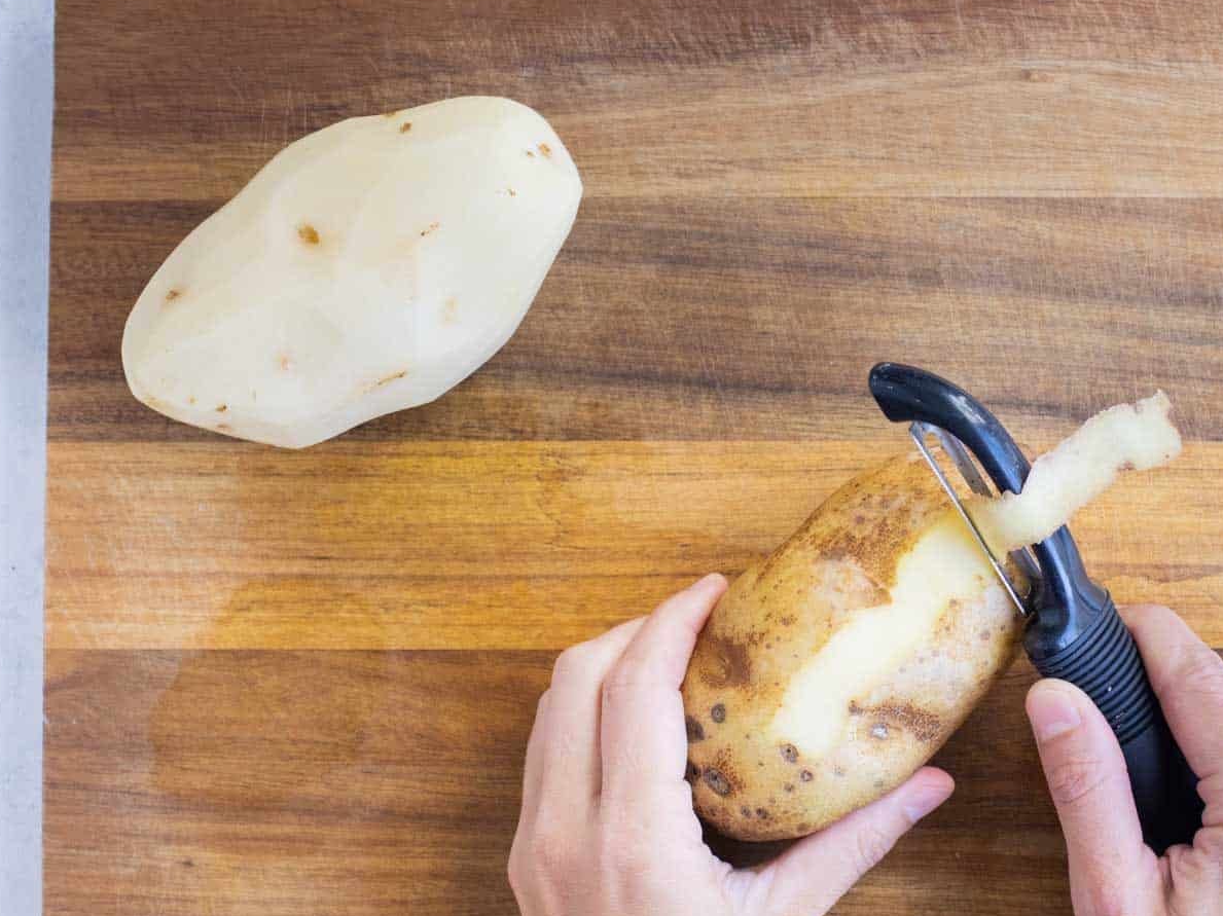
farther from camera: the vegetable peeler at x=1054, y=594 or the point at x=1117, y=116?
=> the point at x=1117, y=116
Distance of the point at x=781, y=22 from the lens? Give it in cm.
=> 61.6 centimetres
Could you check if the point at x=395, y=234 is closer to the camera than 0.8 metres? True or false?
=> true
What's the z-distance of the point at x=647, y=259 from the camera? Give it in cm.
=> 61.7 centimetres
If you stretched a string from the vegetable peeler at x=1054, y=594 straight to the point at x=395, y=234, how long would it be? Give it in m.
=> 0.243 metres
